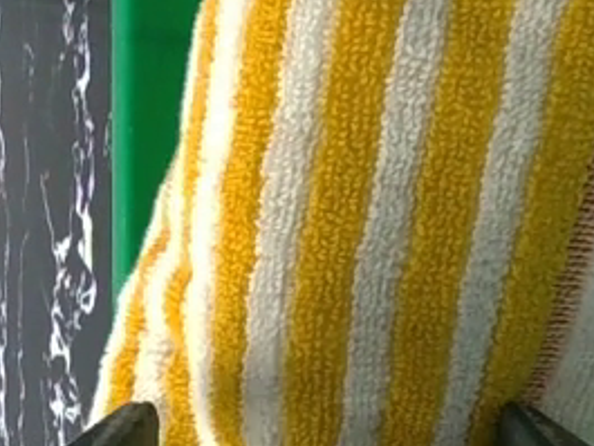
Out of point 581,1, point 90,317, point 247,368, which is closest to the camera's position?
point 581,1

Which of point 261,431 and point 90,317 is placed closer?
point 261,431

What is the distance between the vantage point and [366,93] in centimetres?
13.5

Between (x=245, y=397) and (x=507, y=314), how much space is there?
0.150 feet

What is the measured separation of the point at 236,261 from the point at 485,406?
47mm

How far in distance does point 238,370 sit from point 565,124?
0.215 ft

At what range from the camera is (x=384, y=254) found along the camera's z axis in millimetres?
136

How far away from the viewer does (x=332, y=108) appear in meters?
0.14

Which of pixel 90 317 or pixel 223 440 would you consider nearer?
pixel 223 440

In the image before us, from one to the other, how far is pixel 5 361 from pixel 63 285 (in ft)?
0.38

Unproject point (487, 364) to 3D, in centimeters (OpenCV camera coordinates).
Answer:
(3.0, 2.2, 13.7)

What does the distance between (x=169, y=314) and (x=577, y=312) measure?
7.1cm

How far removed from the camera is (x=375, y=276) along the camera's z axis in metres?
0.14

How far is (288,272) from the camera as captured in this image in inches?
5.56

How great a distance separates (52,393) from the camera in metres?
0.47

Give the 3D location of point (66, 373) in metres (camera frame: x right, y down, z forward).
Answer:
(-0.118, 0.077, 0.450)

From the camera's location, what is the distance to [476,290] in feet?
0.44

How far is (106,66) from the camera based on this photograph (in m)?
0.40

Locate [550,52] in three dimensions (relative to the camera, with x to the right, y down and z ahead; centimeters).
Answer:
(3.7, -2.4, 12.8)

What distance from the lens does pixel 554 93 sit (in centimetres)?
12.8

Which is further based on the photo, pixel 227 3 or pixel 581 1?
pixel 227 3

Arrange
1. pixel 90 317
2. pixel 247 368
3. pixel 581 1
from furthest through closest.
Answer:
pixel 90 317 > pixel 247 368 > pixel 581 1
